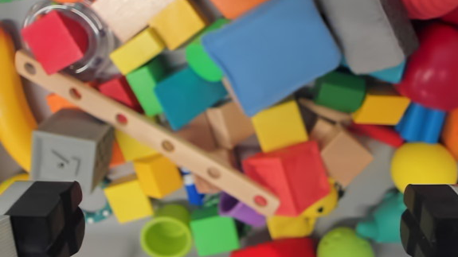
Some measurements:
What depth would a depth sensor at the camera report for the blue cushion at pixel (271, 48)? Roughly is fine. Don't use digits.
thirty-three centimetres

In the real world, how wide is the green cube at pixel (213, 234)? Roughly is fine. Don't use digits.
five centimetres

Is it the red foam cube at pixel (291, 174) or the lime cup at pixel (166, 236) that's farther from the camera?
the lime cup

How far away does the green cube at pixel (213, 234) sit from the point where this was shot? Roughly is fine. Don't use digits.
forty-four centimetres

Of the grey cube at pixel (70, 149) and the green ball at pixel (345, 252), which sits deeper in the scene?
the green ball

